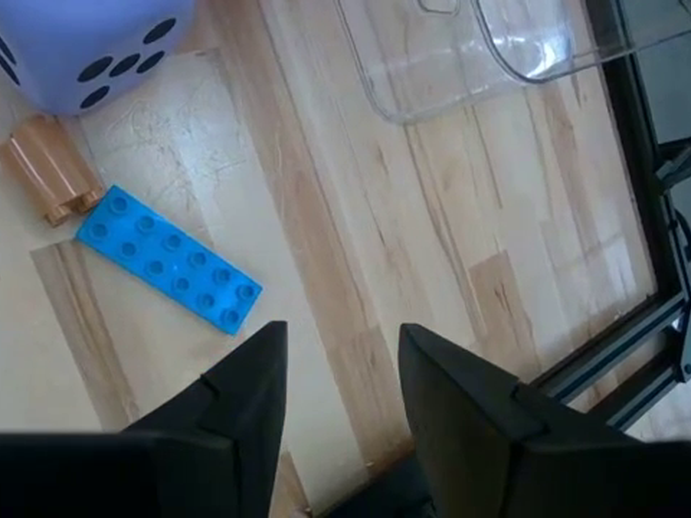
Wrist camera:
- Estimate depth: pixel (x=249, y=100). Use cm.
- 27.5 centimetres.
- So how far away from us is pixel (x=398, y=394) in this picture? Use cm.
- 32.2 centimetres from the camera.
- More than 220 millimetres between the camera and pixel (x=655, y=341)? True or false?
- True.
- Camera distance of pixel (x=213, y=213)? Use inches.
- Depth: 10.3 inches.
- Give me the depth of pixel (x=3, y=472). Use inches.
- About 1.3 inches.
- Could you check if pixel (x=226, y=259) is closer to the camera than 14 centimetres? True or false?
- False.
